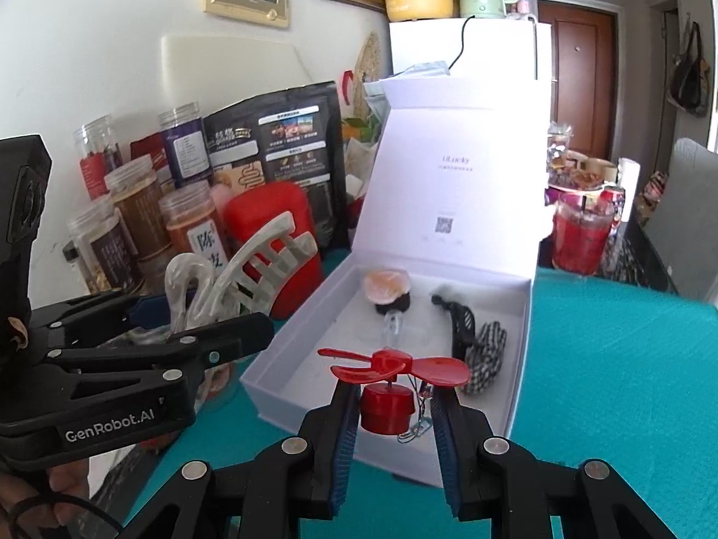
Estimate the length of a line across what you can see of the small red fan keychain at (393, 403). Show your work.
Real span ≈ 2.9 cm
Endpoints: (393, 349), (393, 434)
Apparent span = 434 - 349 = 85 px
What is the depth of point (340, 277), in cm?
39.9
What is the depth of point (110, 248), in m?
0.240
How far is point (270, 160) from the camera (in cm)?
42.0
